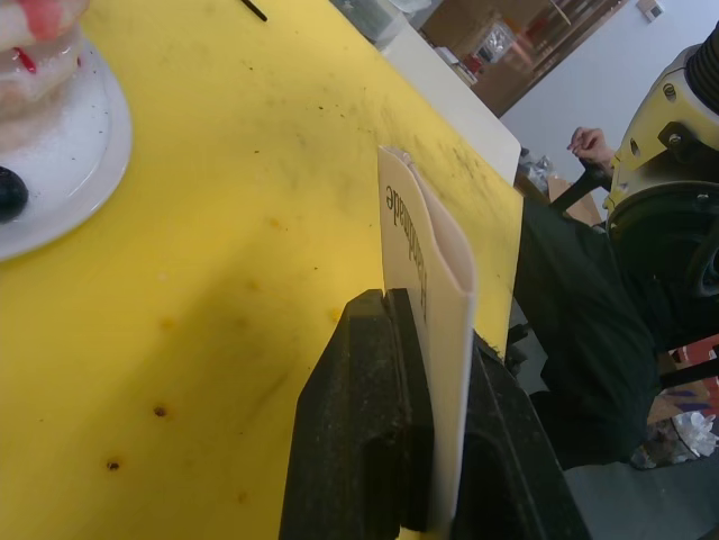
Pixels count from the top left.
Is the white matchbox located at (421,264) in excess of 10 cm from the lens? (yes/no) no
What depth does the camera see the spot at pixel (228,69) at? 20.4 cm
How far back from the spot at pixel (424,500) is the spot at pixel (251,448) along the optical axis? 4.8 cm
Is the spot at pixel (236,420) more distant from the camera than 14 cm? (yes/no) no
Need depth of the spot at pixel (23,475) from the camera. 8.3 cm
What distance is the spot at pixel (504,422) from the camera at? 6.1 cm
I'm wondering how far the white matchbox located at (421,264) is from the spot at pixel (504,422). 2.5 cm
How far is the spot at pixel (33,483) from the spot at pixel (251,448)? 4.5 cm
